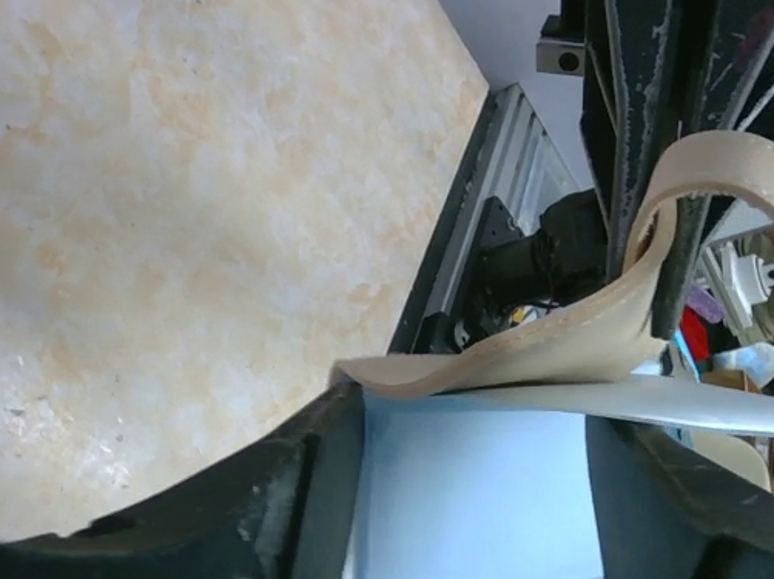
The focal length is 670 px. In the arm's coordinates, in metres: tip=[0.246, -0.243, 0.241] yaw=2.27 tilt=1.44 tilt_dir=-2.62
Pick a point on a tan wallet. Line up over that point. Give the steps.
Tan wallet: pixel (583, 345)
Going straight down, the gripper lands at: (470, 405)
Error right in the image ≈ -0.013 m (measured parallel to the ground, though from here the point appears right of the landing spot)
Error up in the image ≈ 0.000 m
Image right, in the arm's axes = (cos(yaw), sin(yaw)) = (cos(2.27), sin(2.27)) = (-0.644, 0.765)
Image up, in the arm's axes = (-sin(yaw), cos(yaw)) = (-0.765, -0.644)
Move = error right · image right + error up · image up = -0.013 · (-0.644, 0.765) + 0.000 · (-0.765, -0.644) = (0.008, -0.010) m
New position = tip + move = (0.246, -0.243) + (0.008, -0.010) = (0.254, -0.253) m
Length of the move = √(0.008² + (-0.010)²) = 0.013 m
Lined up to begin with (within 0.02 m)? 0.013 < 0.02, so yes
